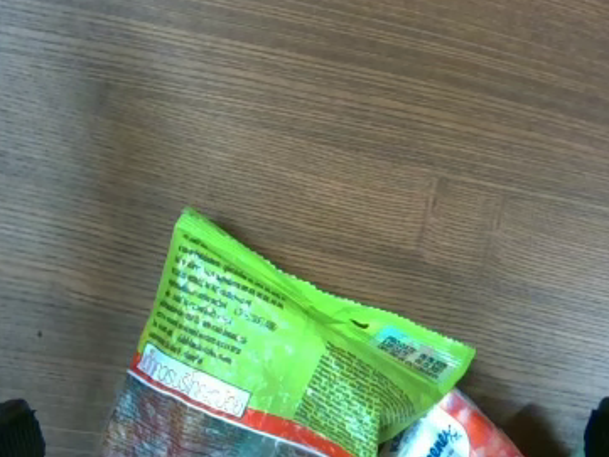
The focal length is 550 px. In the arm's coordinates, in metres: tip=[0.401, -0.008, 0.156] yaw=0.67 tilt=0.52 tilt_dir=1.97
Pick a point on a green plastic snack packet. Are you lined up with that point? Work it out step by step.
Green plastic snack packet: pixel (284, 375)
Spot straight below the gripper: (266, 331)
Offset right in the image ≈ 0.007 m
Offset up in the image ≈ -0.018 m
Image right, in the arm's axes = (cos(yaw), sin(yaw)) = (cos(0.67), sin(0.67)) = (0.784, 0.621)
Image up, in the arm's axes = (-sin(yaw), cos(yaw)) = (-0.621, 0.784)
Move = offset right × image right + offset up × image up = 0.007 × (0.784, 0.621) + (-0.018) × (-0.621, 0.784) = (0.017, -0.010) m
New position = tip + move = (0.401, -0.008) + (0.017, -0.010) = (0.418, -0.018) m
Length of the move = √(0.017² + (-0.010)²) = 0.01972 m
Lined up (within 0.02 m)? 0.01972 < 0.02, so yes
